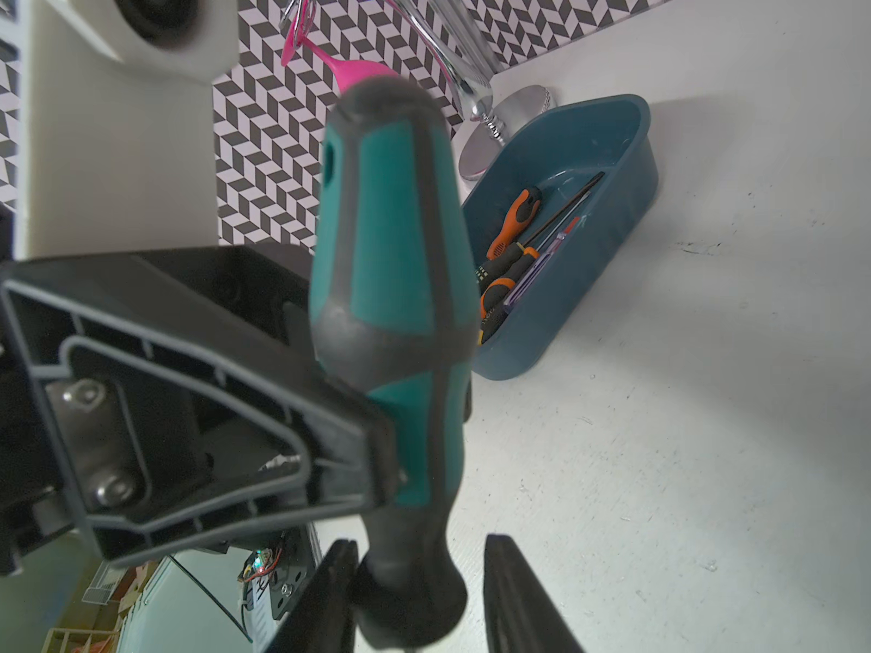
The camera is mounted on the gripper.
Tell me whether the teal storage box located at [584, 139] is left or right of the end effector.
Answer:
From what I can see, right.
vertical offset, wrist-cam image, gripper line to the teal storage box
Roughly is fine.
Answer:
Offset is 92 mm up.
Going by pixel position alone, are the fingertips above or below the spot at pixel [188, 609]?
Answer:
The fingertips appear above the spot at pixel [188, 609] in the image.
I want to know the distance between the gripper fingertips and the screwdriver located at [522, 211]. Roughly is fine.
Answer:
I'd put it at 344 mm.
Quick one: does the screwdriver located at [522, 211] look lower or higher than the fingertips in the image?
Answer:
The screwdriver located at [522, 211] is higher in the image.
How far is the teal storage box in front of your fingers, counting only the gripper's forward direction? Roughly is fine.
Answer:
About 321 mm along the axis.
